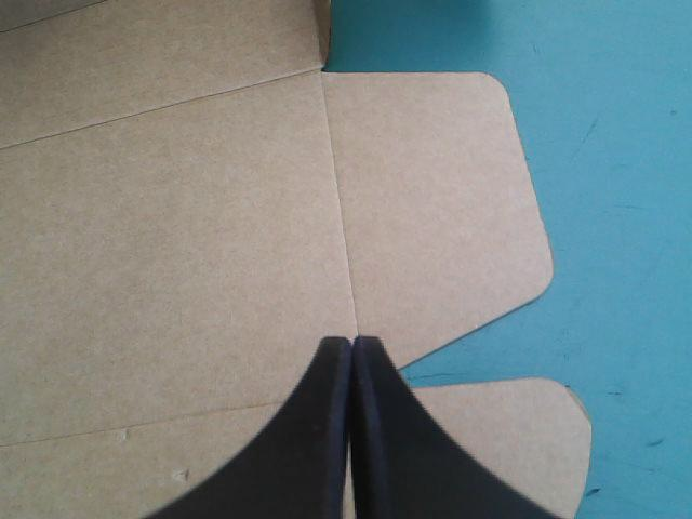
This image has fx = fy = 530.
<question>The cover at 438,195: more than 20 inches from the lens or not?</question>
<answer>Nope</answer>
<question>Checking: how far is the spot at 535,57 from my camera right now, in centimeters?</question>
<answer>29.0 centimeters.</answer>
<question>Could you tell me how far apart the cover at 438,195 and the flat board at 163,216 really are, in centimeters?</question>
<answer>That's roughly 15.5 centimeters.</answer>
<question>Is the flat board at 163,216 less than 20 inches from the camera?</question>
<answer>Yep</answer>
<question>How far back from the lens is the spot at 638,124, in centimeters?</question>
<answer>Estimated at 26.6 centimeters.</answer>
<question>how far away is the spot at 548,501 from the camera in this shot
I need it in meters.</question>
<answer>0.225 meters.</answer>
